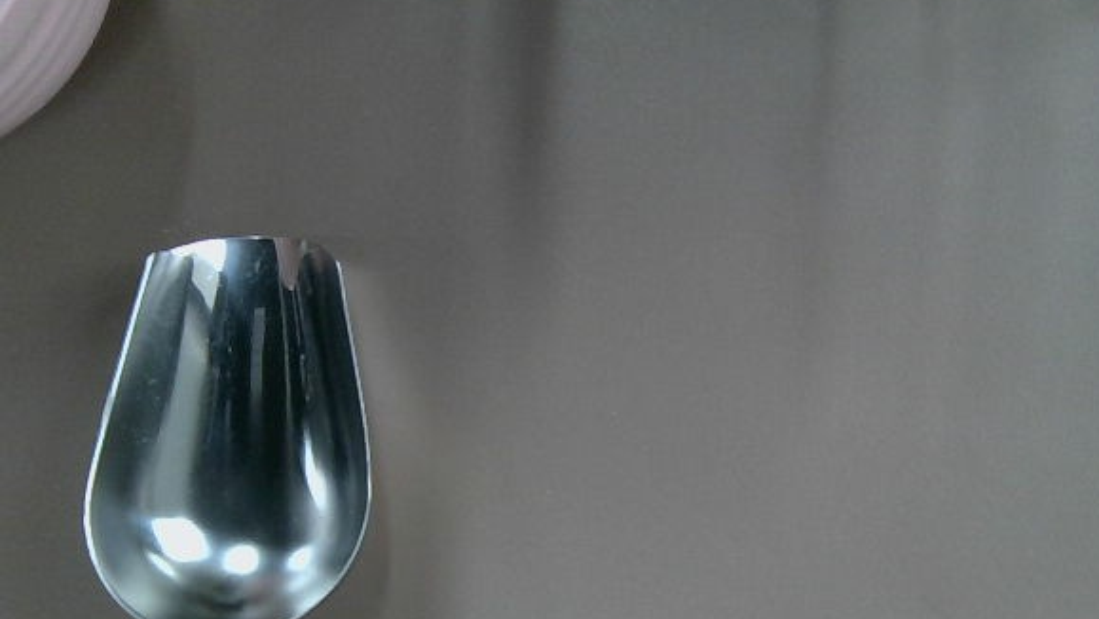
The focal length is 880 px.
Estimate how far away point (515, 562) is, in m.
0.350
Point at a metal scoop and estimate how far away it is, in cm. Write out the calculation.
Location: (230, 479)
Edges: (86, 532), (333, 587)
Apparent span = sqrt((333 - 86)^2 + (587 - 532)^2) = 253 px
True span ≈ 8.6 cm
Depth = focal length * true span / apparent span = 880 * 8.6 / 253 = 29.9 cm
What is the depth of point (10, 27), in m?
0.245
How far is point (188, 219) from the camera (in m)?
0.338
